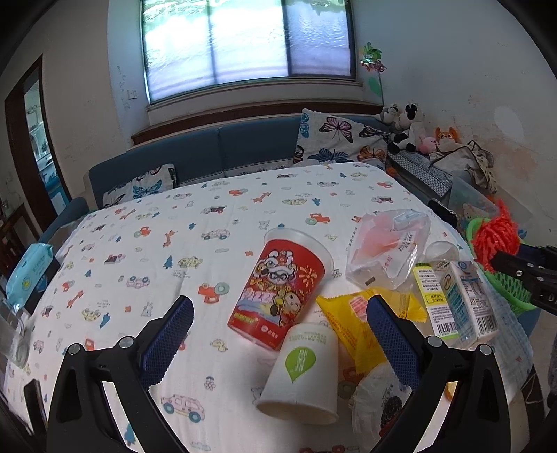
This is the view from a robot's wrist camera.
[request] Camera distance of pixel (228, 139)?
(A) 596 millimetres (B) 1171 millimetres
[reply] B
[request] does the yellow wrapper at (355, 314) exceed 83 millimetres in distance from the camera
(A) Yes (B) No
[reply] A
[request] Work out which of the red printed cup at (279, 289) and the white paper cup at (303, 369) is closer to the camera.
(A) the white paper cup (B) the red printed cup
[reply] A
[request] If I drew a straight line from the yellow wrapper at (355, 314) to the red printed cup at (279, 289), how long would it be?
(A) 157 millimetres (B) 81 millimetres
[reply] B
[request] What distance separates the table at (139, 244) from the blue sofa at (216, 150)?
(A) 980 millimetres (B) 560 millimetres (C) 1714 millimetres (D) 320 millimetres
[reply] A
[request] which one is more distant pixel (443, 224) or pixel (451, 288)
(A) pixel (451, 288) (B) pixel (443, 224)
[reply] B
